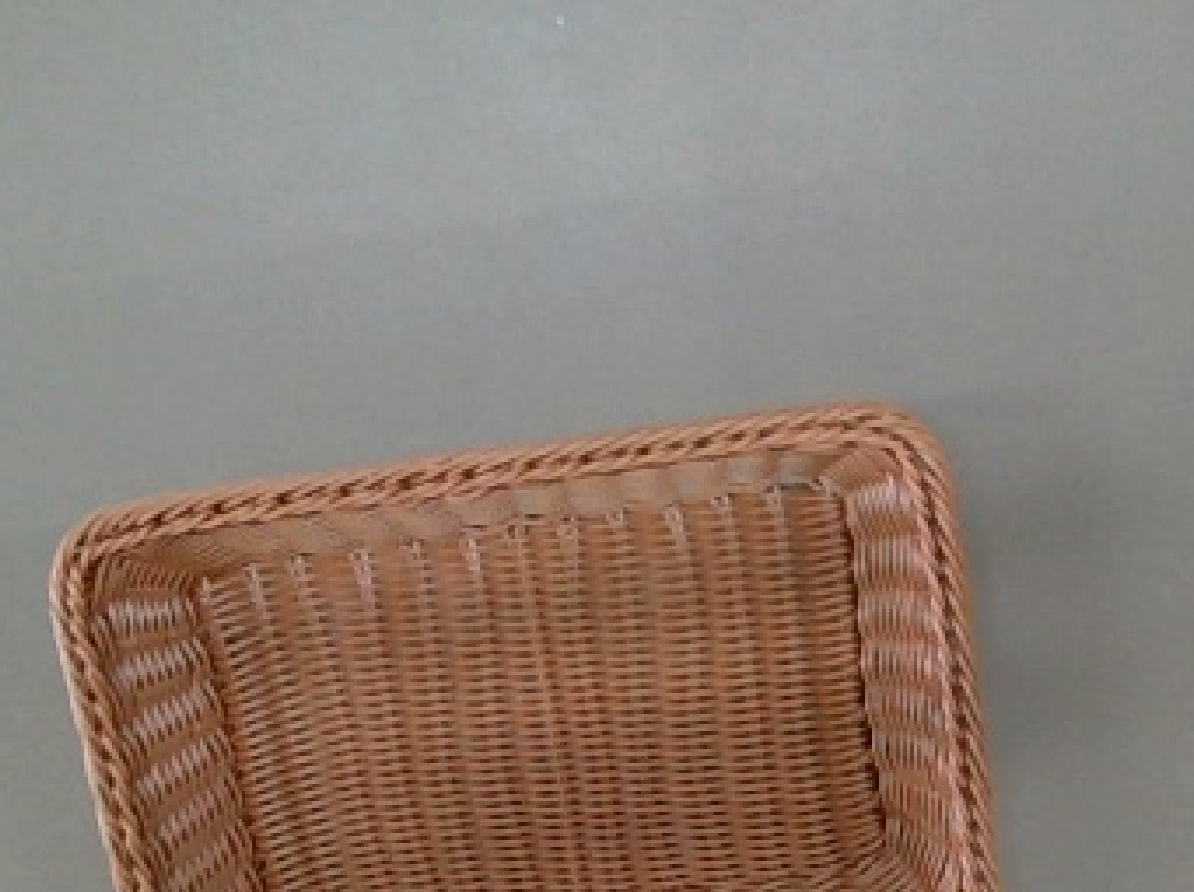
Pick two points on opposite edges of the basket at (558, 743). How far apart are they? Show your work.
Actual size ≈ 34.1 cm
Opposite edges: (100, 806), (975, 690)
Size in the image = √((975 - 100)² + (806 - 690)²) = 883 px
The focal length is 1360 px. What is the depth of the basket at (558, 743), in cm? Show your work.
Depth = focal length × actual size / size in the image = 1360 × 34.1 / 883 = 52.5 cm
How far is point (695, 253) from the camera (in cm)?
55.2
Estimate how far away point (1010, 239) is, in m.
0.553
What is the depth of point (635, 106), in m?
0.541
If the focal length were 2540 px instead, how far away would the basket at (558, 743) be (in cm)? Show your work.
Depth = focal length × actual size / size in the image = 2540 × 34.1 / 883 = 98.1 cm
